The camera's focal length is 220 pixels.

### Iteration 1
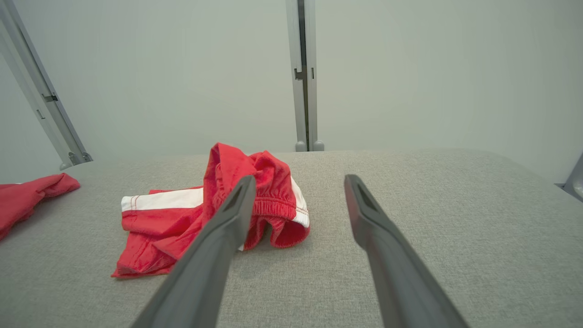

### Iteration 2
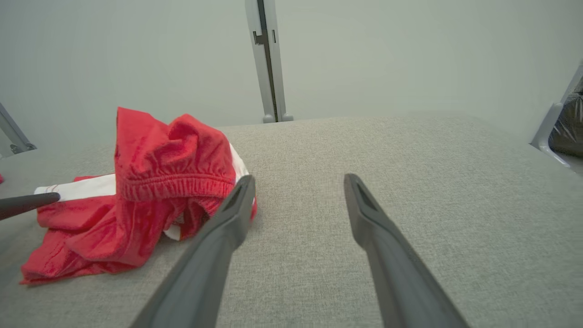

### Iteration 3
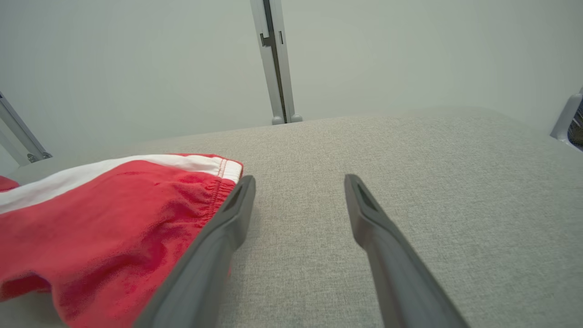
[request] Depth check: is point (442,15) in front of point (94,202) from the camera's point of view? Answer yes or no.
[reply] no
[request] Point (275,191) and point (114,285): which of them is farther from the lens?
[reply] point (275,191)
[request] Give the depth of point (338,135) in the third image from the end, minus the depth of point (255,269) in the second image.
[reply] 64.9 cm
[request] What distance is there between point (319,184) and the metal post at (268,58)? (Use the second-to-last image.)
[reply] approx. 59.1 cm
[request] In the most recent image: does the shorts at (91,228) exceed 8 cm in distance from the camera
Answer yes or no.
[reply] yes
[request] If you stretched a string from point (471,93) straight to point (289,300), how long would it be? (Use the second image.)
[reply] approx. 91.9 cm
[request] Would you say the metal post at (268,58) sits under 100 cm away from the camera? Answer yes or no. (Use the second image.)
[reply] yes
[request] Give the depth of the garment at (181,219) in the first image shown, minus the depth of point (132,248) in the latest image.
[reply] 12.6 cm
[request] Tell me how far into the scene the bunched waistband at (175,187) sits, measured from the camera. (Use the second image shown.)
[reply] approx. 16.3 cm
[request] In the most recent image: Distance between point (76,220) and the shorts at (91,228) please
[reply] approx. 1.6 cm
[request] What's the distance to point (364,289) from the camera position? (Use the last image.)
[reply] approx. 16.5 cm
